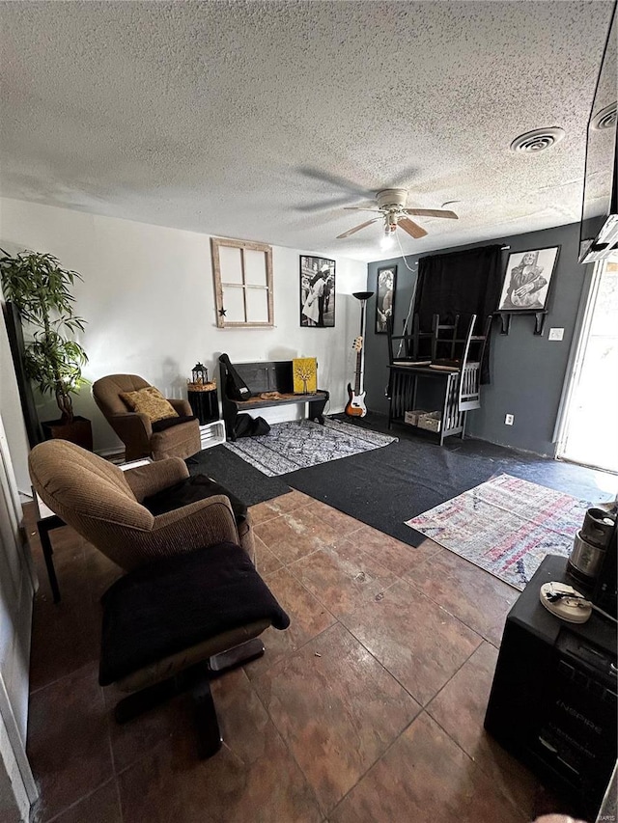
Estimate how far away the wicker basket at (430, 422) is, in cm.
402.7
